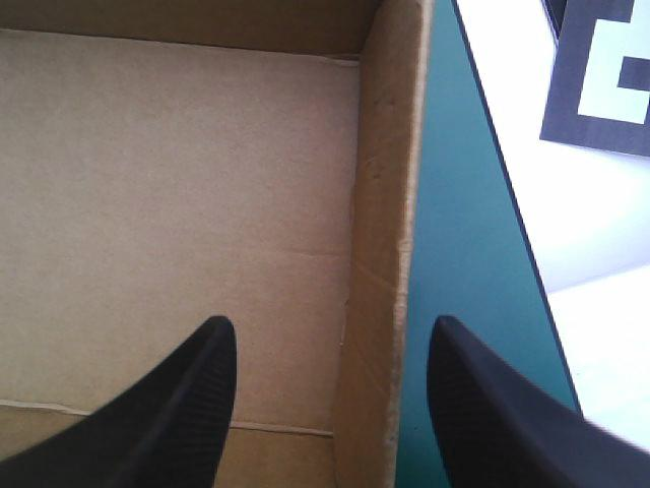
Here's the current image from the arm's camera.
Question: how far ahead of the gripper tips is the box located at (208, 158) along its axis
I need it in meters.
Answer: 0.128

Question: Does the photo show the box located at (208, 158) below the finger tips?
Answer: no

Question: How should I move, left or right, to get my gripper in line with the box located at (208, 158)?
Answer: left

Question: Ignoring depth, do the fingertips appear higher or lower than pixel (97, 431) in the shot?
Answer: higher

